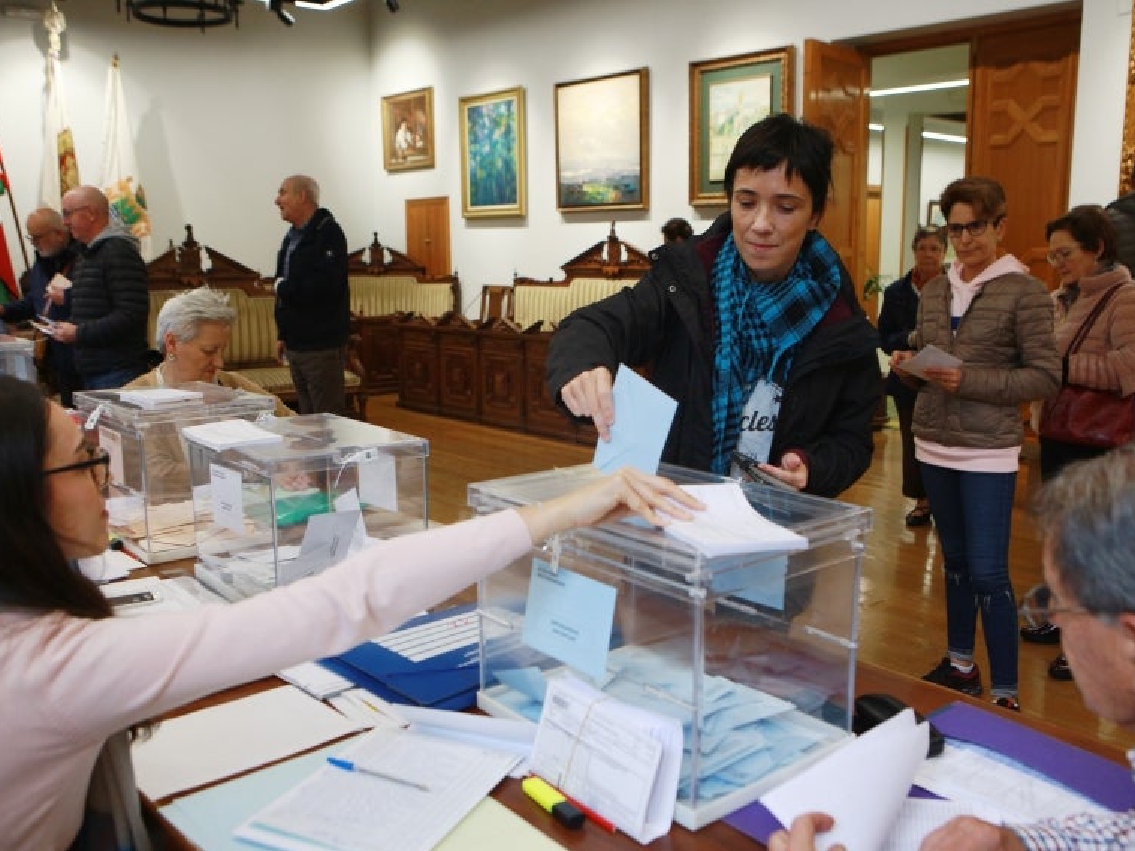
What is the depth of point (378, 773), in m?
1.251
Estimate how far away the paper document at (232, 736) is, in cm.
136.0
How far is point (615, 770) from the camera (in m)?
1.139
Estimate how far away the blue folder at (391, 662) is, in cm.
153.2
